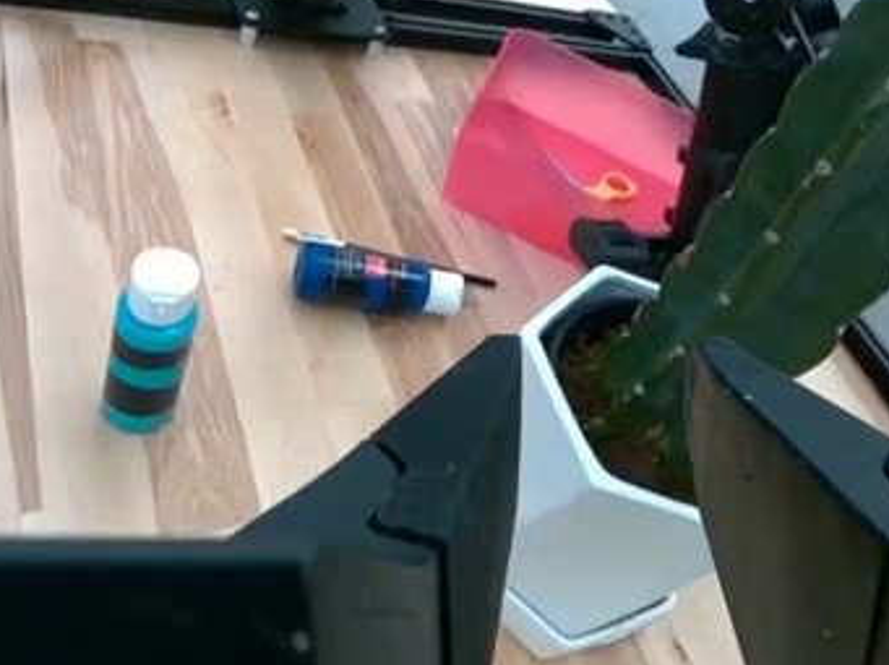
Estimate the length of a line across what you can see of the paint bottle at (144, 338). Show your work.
Physical size: about 3.2 cm
Opposite edges: (114, 334), (191, 346)
Apparent size = sqrt((191 - 114)^2 + (346 - 334)^2) = 78 px
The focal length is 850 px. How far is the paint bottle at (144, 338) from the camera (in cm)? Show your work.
Depth = focal length * physical size / apparent size = 850 * 3.2 / 78 = 34.9 cm
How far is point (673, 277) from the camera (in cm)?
33.8
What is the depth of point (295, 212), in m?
0.55
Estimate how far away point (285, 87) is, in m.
0.64
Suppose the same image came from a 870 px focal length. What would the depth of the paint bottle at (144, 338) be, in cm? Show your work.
Depth = focal length * physical size / apparent size = 870 * 3.2 / 78 = 35.7 cm
